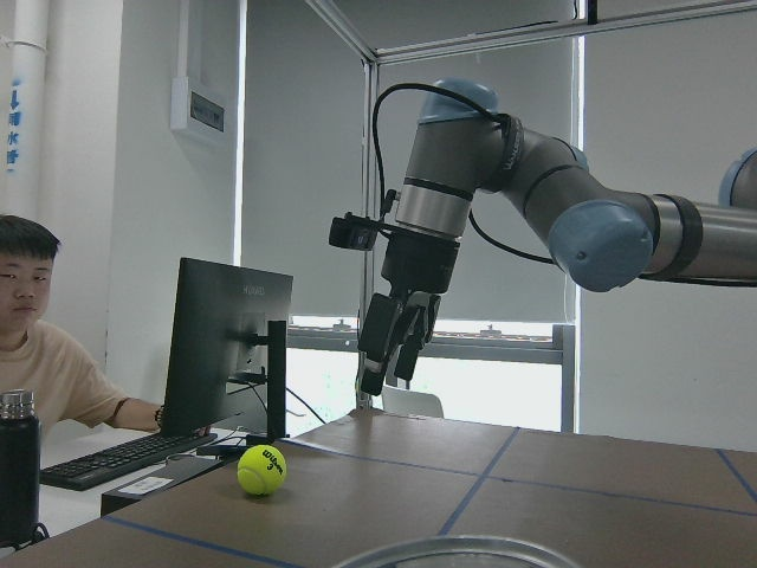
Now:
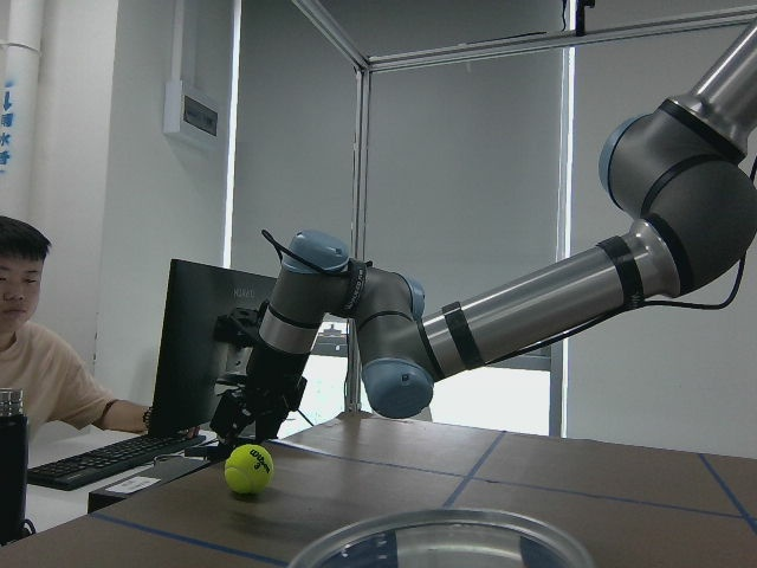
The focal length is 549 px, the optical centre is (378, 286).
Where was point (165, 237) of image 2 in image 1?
[173, 234]
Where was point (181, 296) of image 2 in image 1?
[191, 295]
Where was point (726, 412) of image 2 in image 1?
[742, 405]
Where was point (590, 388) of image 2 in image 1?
[603, 382]
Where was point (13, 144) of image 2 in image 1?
[21, 143]
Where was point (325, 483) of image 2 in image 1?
[339, 483]
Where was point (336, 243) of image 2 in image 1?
moved
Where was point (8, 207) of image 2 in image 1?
[18, 206]
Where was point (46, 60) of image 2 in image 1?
[53, 58]
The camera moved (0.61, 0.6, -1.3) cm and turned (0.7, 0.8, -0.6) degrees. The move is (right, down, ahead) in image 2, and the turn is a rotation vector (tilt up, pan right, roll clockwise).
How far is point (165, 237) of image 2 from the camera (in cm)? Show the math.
In image 1: (173, 234)
Lens distortion: small
Without the rotation = (173, 234) rotated by (-0.7, -0.8, 0.6) degrees = (165, 238)
Disparity in y = 238 − 237 = 1 px, too small to triangulate
Estimated depth ≈ 247.5 cm
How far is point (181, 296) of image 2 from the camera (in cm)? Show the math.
In image 1: (191, 295)
Lens distortion: small
Without the rotation = (191, 295) rotated by (-0.7, -0.8, 0.6) degrees = (182, 300)
Disparity in y = 300 − 296 = 4 px, too small to triangulate
Estimated depth ≈ 97.3 cm
